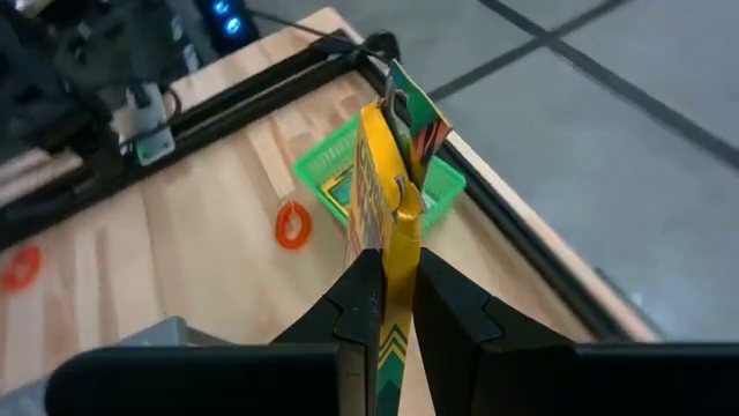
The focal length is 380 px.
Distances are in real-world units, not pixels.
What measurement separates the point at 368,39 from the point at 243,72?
21.7 cm

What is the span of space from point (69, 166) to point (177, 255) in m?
0.27

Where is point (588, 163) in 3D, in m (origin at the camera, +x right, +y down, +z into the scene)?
(0.799, -0.151, 1.352)

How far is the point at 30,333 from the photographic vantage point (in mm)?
427

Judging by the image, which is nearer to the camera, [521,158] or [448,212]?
[448,212]

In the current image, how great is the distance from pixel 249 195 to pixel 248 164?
0.05m

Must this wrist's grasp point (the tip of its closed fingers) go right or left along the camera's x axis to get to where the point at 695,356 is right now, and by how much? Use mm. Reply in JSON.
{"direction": "right", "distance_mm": 20}

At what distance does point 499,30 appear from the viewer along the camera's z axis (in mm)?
1843

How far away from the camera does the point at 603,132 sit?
1.41 meters

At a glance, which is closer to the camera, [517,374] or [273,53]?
[517,374]

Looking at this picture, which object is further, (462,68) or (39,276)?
(462,68)

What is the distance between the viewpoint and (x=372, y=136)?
0.12m

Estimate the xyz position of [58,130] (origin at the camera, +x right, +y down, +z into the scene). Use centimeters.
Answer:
(-35.0, -8.5, 42.0)

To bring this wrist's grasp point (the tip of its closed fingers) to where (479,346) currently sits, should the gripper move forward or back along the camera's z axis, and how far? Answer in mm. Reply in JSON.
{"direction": "back", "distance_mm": 50}

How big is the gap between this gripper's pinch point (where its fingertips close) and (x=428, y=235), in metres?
0.29

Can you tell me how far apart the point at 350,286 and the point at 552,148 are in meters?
1.53

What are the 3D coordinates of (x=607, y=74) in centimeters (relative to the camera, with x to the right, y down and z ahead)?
(100.6, -54.6, 155.8)

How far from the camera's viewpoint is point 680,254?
1.12 metres

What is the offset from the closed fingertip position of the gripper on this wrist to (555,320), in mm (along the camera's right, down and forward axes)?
(153, 82, 215)

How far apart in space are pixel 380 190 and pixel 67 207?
57.6 cm

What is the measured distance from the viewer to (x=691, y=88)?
1439 millimetres

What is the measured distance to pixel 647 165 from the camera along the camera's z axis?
1.30m

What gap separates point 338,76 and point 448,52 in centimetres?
146.6

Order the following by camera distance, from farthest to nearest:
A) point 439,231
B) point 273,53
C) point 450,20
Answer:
point 450,20 → point 273,53 → point 439,231

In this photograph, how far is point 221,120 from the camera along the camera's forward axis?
532mm

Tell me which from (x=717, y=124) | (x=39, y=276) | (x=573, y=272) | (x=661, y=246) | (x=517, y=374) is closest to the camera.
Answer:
(x=517, y=374)

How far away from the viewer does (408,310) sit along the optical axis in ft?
0.33
